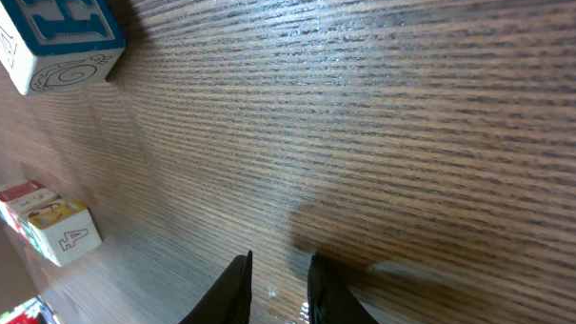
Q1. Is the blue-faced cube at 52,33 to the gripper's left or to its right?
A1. left

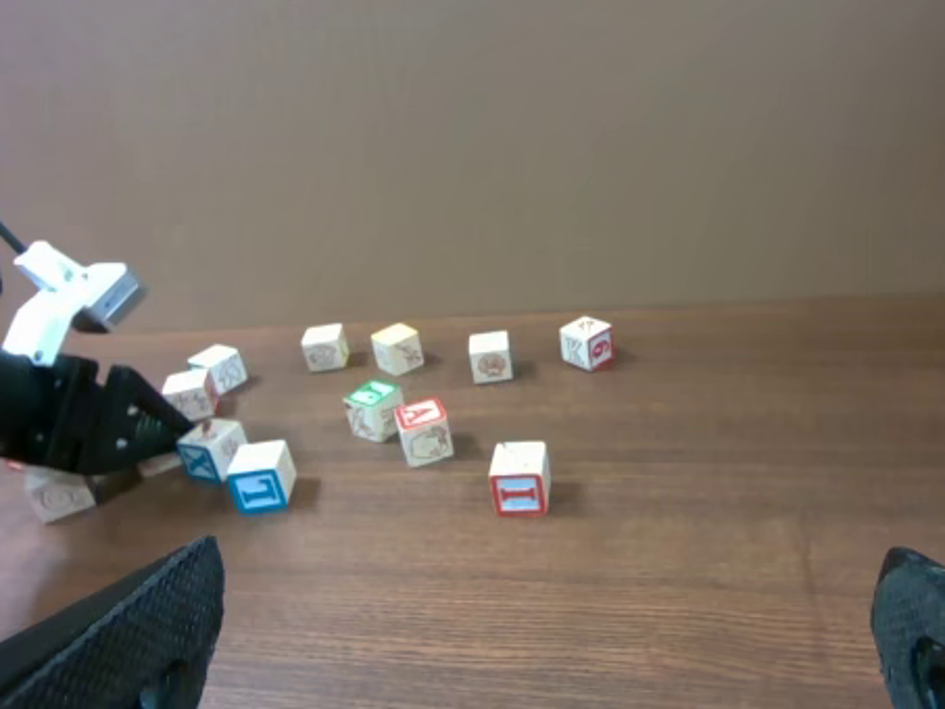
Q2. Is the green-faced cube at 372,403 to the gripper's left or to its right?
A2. left

